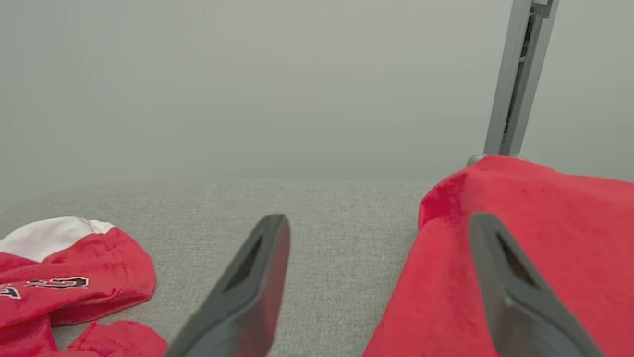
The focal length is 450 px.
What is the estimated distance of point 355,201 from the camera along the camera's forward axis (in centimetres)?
39.8

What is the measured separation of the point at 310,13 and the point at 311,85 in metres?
0.105

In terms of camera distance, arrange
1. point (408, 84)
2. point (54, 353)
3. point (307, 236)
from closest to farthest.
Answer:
1. point (54, 353)
2. point (307, 236)
3. point (408, 84)

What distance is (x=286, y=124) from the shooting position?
29.14 inches

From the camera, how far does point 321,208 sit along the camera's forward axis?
0.386 meters

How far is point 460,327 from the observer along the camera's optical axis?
0.218 metres

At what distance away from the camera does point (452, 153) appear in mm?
744

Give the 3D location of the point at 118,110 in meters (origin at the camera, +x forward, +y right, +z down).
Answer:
(0.747, -0.299, -0.104)

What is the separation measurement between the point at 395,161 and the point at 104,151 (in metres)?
0.468

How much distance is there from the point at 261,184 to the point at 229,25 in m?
0.335

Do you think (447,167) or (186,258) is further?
(447,167)

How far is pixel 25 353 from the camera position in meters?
0.244

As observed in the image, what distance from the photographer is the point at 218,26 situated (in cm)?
67.4

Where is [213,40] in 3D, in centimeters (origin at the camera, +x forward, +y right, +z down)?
(68.5, -14.6, -19.9)

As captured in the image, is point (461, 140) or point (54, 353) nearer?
point (54, 353)

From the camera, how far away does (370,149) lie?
75.1 cm

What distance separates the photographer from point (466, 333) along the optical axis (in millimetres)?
214

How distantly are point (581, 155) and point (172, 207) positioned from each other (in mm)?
669

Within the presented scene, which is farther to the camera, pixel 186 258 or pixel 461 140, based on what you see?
pixel 461 140

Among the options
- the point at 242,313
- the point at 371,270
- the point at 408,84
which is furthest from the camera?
the point at 408,84

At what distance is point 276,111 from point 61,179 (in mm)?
382

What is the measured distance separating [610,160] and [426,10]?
42.3cm

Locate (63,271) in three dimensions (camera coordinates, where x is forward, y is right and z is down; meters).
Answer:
(0.308, -0.158, 0.059)
